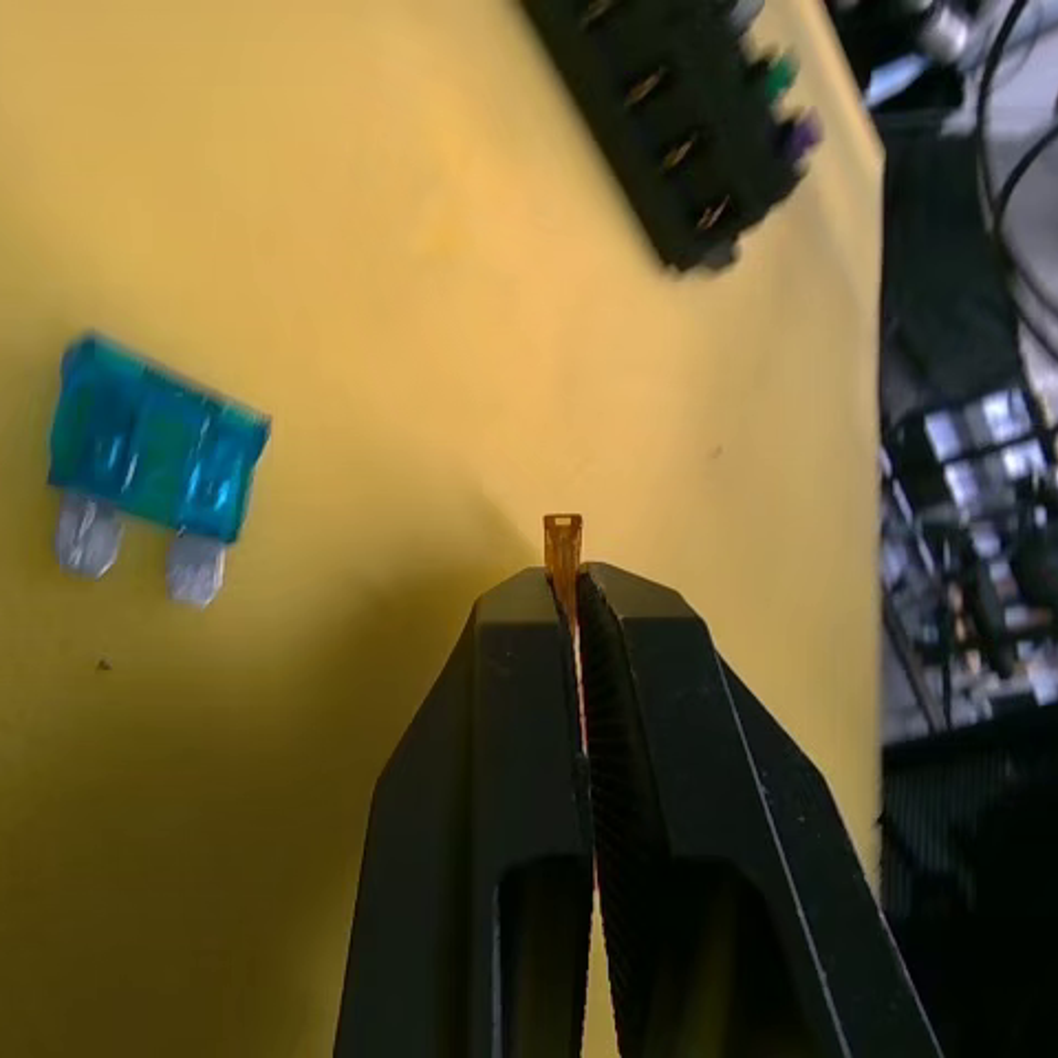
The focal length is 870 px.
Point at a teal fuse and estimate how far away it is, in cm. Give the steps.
Position in the image: (153, 446)
Edges: (51, 443), (246, 501)
Apparent size = √((246 − 51)² + (501 − 443)²) = 203 px
True size ≈ 1.8 cm
Distance = focal length × true size ÷ apparent size = 870 × 1.8 ÷ 203 = 7.7 cm
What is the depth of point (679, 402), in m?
0.180
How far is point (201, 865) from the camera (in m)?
0.073
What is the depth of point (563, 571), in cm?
10.5
